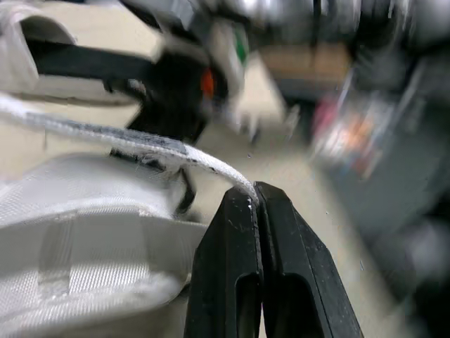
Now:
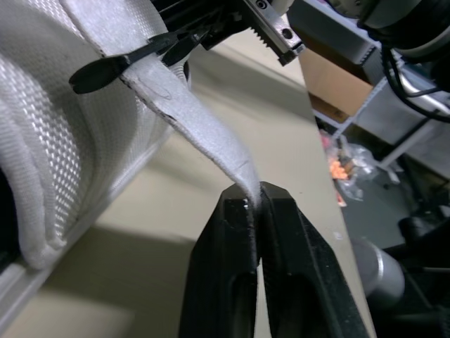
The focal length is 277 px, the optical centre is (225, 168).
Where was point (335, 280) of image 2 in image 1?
on the gripper
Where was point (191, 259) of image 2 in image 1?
on the gripper
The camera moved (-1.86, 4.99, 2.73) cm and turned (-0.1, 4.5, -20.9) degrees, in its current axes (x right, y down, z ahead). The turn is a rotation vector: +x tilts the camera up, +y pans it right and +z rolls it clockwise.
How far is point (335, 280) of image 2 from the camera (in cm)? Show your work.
Same point in image 1: it moves with the camera, so can't triangulate
Estimated depth ≈ 6.0 cm
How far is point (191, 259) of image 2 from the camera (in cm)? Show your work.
Same point in image 1: it moves with the camera, so can't triangulate
Estimated depth ≈ 6.6 cm
